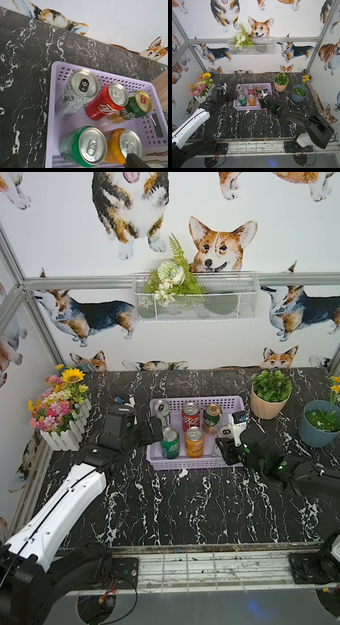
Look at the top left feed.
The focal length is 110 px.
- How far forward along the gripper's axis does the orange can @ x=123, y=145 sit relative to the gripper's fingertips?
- 8.4 cm
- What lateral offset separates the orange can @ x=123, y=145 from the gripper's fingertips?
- 9.2 cm to the right
